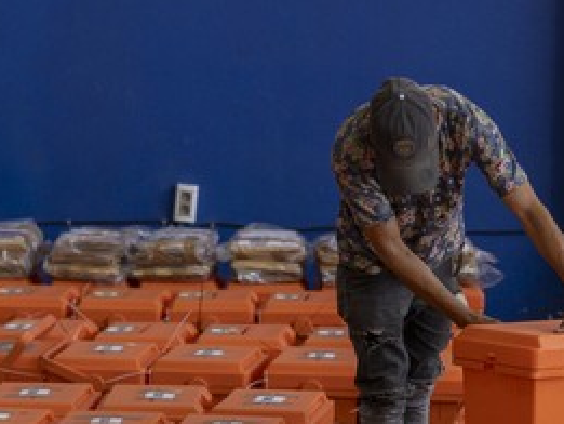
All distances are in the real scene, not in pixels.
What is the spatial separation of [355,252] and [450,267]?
404 mm

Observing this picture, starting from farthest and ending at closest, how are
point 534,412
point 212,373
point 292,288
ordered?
point 292,288
point 212,373
point 534,412

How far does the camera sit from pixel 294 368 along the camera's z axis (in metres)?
6.74

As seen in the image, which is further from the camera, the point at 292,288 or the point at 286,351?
the point at 292,288

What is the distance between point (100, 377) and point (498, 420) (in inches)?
80.6

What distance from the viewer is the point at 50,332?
297 inches

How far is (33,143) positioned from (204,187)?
0.91 metres

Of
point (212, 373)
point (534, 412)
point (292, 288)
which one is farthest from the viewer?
point (292, 288)

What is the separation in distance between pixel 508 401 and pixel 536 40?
4291mm

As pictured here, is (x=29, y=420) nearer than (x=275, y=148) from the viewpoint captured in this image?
Yes

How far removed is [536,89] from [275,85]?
4.33ft

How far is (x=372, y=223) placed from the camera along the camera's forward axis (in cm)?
543

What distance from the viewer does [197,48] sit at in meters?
9.48

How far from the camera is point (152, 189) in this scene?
31.4 ft

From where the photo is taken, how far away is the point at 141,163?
9.57m

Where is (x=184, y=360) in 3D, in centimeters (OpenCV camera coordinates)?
(-36, 55, 689)

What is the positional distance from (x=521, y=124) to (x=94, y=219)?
2.25 meters

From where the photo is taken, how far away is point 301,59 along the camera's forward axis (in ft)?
30.9

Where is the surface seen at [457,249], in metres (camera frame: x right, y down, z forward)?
(0.57, 0.12, 6.03)

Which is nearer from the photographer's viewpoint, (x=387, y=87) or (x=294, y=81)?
(x=387, y=87)

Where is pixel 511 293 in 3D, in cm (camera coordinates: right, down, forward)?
(116, 41, 934)

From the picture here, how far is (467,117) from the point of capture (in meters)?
5.62

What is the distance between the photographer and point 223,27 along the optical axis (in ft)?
31.0
